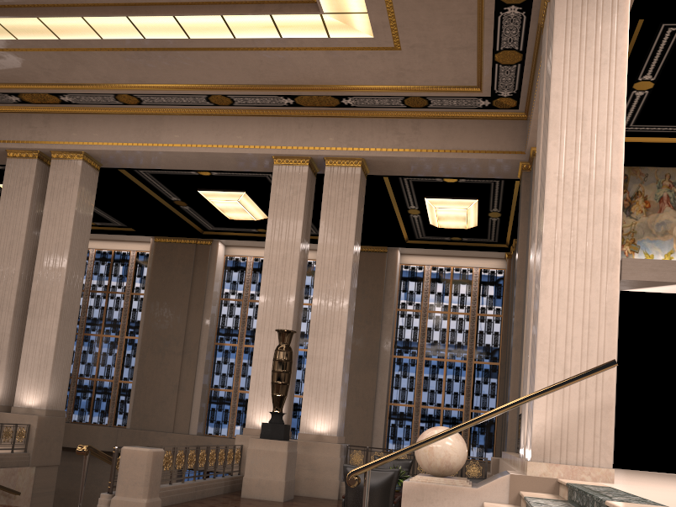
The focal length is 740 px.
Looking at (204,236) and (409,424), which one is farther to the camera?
(204,236)

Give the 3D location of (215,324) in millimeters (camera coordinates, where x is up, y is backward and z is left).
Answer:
(-2089, -21777, 3605)

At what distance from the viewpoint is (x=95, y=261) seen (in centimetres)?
2309

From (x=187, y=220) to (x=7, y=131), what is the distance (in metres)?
5.70

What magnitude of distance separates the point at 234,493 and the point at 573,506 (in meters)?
8.04

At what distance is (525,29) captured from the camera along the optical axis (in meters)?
11.1

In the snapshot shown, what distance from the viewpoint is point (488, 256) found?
67.9 ft

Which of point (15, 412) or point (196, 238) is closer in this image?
point (15, 412)

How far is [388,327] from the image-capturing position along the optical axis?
20.3 metres

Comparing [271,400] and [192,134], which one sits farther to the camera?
[192,134]

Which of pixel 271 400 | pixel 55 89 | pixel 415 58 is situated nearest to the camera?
pixel 415 58

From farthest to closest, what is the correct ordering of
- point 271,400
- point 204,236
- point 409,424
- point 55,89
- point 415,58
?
point 204,236, point 409,424, point 55,89, point 271,400, point 415,58

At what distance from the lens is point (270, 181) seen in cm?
1667

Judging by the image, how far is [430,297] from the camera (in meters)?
20.9

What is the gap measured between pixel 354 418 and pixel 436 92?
9828 millimetres

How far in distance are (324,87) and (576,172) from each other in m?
7.49

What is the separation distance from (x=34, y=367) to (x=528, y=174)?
33.5ft

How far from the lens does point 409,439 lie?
20.0 meters

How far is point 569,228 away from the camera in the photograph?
271 inches

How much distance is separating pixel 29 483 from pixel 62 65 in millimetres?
7780

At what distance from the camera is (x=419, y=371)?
67.0 ft

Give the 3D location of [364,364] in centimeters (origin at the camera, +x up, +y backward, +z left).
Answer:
(-305, -2012, -73)

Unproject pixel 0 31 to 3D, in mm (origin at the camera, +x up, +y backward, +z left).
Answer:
(3708, -12948, 5679)
